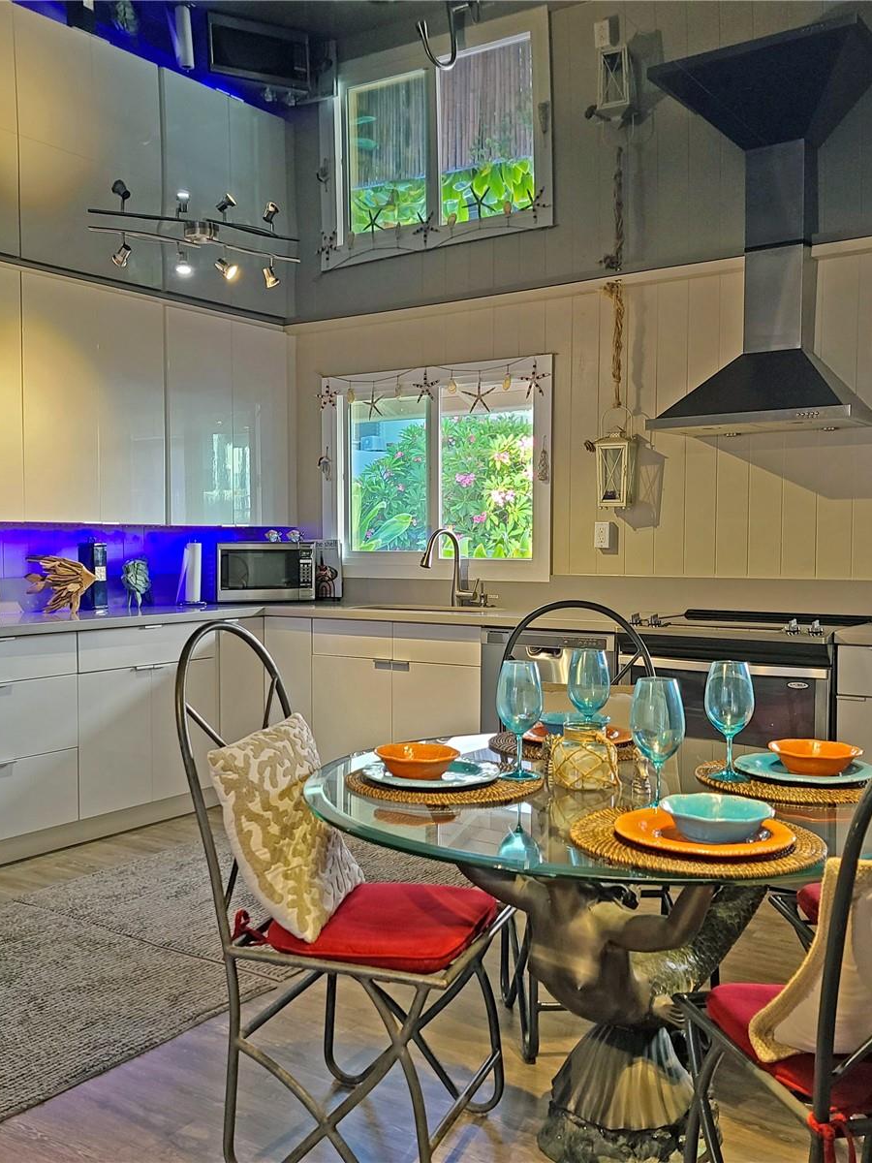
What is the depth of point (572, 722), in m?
2.554
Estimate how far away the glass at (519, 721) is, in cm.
216.8
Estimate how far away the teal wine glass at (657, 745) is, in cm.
186.3
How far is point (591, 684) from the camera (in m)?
2.461
